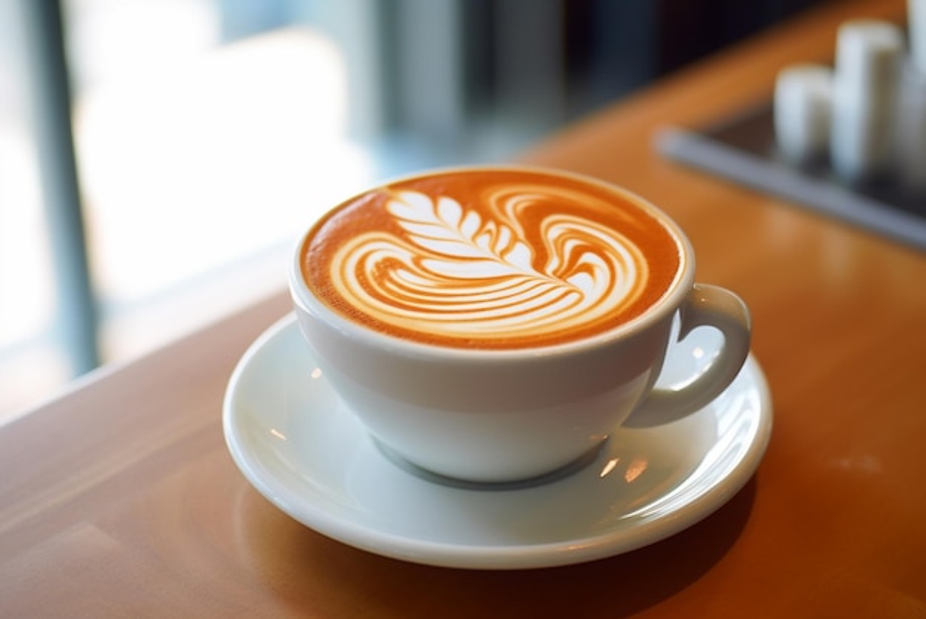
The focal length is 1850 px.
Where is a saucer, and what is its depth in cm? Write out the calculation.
Position in the image: (481, 520)
Endpoints: (232, 453), (743, 484)
Apparent size = sqrt((743 - 232)**2 + (484 - 453)**2) = 512 px
Real size ~ 14.7 cm
Distance from the camera = focal length * real size / apparent size = 1850 * 14.7 / 512 = 53.1 cm
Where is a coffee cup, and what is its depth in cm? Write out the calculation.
Position in the image: (506, 317)
Endpoints: (293, 304), (746, 335)
Apparent size = sqrt((746 - 293)**2 + (335 - 304)**2) = 454 px
Real size ~ 12.9 cm
Distance from the camera = focal length * real size / apparent size = 1850 * 12.9 / 454 = 52.6 cm
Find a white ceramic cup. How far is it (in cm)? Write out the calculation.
Position in the image: (521, 382)
Endpoints: (343, 400), (747, 351)
Apparent size = sqrt((747 - 343)**2 + (400 - 351)**2) = 407 px
Real size ~ 11.2 cm
Distance from the camera = focal length * real size / apparent size = 1850 * 11.2 / 407 = 50.9 cm
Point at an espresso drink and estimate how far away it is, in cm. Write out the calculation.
Position in the image: (490, 258)
Endpoints: (301, 258), (679, 258)
Apparent size = 679 - 301 = 378 px
Real size ~ 11.2 cm
Distance from the camera = focal length * real size / apparent size = 1850 * 11.2 / 378 = 54.8 cm
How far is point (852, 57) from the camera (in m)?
0.740
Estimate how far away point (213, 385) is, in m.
0.608
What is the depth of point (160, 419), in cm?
58.9
